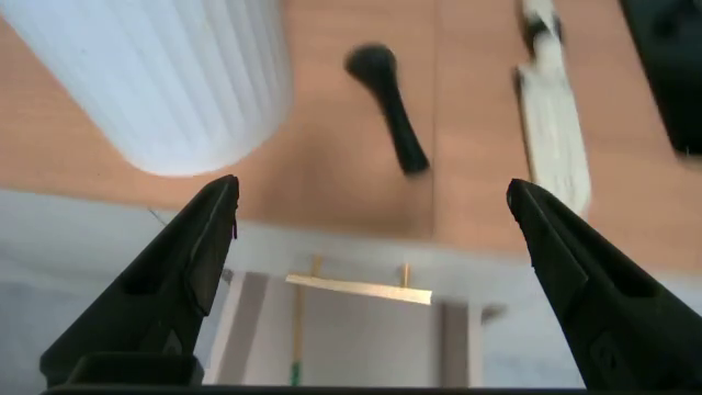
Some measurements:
depth of the spot at pixel (659, 202) - 0.310 meters.
farther target (the spot at pixel (316, 137), the spot at pixel (596, 17)) - The spot at pixel (596, 17).
range to the spot at pixel (444, 206) - 0.300 meters.
camera depth of the spot at pixel (688, 235) - 0.296 meters.
range to the spot at pixel (293, 165) - 0.314 meters.
the spot at pixel (289, 337) camera depth - 0.626 meters.
distance the spot at pixel (289, 337) to the spot at pixel (596, 17) - 0.654 meters.
